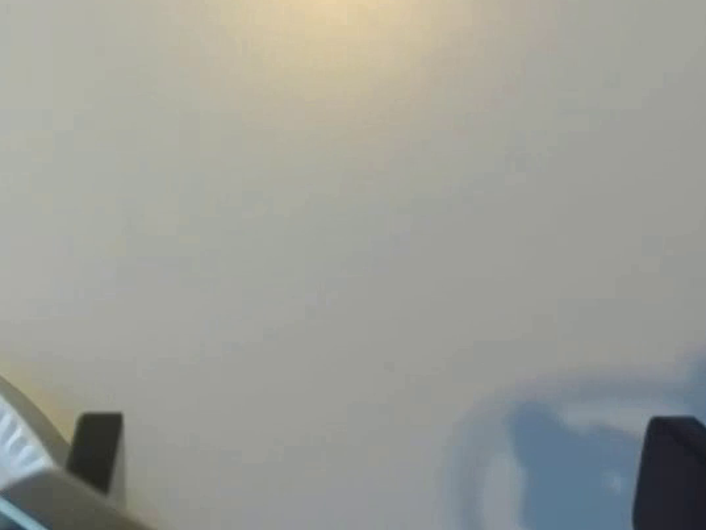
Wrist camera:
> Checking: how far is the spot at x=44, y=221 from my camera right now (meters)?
0.450
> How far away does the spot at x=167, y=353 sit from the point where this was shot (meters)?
0.450
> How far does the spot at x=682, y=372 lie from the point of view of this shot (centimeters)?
40.7
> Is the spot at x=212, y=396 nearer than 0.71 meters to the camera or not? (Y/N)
Y.
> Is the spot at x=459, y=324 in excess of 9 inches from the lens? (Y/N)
Y.
